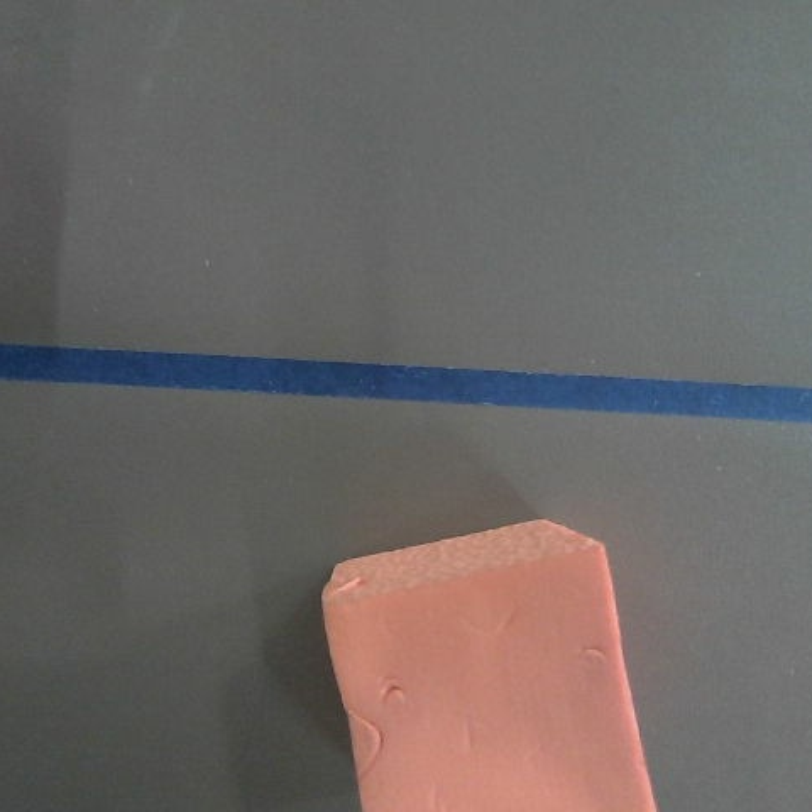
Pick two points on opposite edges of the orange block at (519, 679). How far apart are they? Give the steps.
True size ≈ 5.5 cm
Opposite edges: (350, 713), (622, 660)
Apparent size = √((622 - 350)² + (713 - 660)²) = 277 px
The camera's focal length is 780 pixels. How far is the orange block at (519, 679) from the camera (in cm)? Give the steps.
Distance from the camera = focal length · true size / apparent size = 780 · 5.5 / 277 = 15.5 cm
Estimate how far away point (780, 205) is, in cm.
22.7
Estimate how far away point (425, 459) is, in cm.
22.0
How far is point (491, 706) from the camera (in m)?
0.156
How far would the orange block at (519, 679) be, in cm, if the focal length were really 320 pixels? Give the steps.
Distance from the camera = focal length · true size / apparent size = 320 · 5.5 / 277 = 6.4 cm
